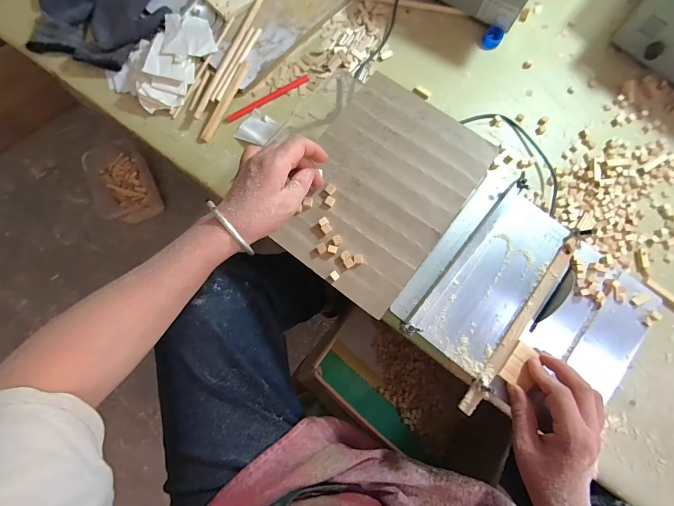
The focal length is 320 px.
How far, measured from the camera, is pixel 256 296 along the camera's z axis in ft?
1.509

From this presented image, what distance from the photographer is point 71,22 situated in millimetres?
529

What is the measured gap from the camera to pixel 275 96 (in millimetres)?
537

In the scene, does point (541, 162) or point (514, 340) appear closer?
point (514, 340)

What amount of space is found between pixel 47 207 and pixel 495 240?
1.522 meters

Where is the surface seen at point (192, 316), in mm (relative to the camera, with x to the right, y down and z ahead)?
(-175, 77, 385)

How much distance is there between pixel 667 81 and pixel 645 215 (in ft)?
0.862

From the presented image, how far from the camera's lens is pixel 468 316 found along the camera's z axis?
1.256 ft

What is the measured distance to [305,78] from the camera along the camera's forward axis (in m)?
0.535

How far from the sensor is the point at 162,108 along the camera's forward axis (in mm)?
505

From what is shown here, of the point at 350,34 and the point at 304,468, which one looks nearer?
the point at 304,468

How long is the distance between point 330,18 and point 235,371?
0.598m

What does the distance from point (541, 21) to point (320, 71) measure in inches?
16.48

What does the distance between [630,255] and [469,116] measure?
333mm

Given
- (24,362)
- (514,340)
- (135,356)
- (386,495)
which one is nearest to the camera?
(24,362)

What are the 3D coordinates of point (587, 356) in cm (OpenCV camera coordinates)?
(32.6, 13.4, 41.2)

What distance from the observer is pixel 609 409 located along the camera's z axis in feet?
1.501

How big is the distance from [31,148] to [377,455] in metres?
1.553

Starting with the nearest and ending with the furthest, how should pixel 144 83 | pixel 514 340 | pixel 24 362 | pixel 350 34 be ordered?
pixel 24 362 < pixel 514 340 < pixel 144 83 < pixel 350 34

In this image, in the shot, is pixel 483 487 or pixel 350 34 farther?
pixel 350 34

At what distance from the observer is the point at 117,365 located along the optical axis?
281 millimetres

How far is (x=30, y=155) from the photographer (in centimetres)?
117.6

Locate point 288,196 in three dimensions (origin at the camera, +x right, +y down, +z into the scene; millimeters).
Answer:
(-51, -59, 332)
